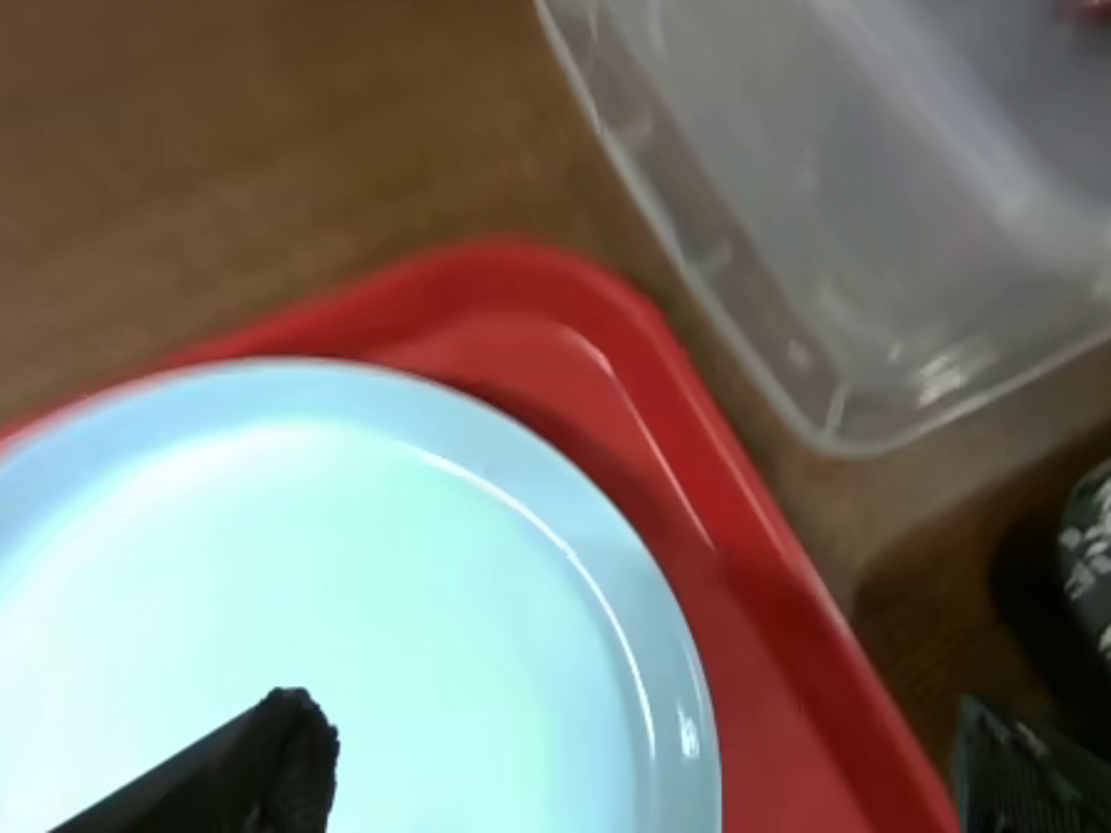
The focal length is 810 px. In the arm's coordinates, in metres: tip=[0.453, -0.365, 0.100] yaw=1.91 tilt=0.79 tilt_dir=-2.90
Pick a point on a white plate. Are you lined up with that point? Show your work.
White plate: at (274, 571)
Where the gripper would land, going straight down: (598, 727)
Gap right in the picture ≈ -0.076 m
Gap up in the picture ≈ 0.033 m
Picture right, in the arm's axes = (cos(yaw), sin(yaw)) = (cos(1.91), sin(1.91)) = (-0.333, 0.943)
Picture up, in the arm's axes = (-sin(yaw), cos(yaw)) = (-0.943, -0.333)
Move = gap right × picture right + gap up × picture up = -0.076 × (-0.333, 0.943) + 0.033 × (-0.943, -0.333) = (-0.006, -0.083) m
Target = tip + move = (0.453, -0.365) + (-0.006, -0.083) = (0.447, -0.448) m
Length of the move = √((-0.006)² + (-0.083)²) = 0.083 m
Lined up (within 0.02 m)? 0.083 ≥ 0.02, so no
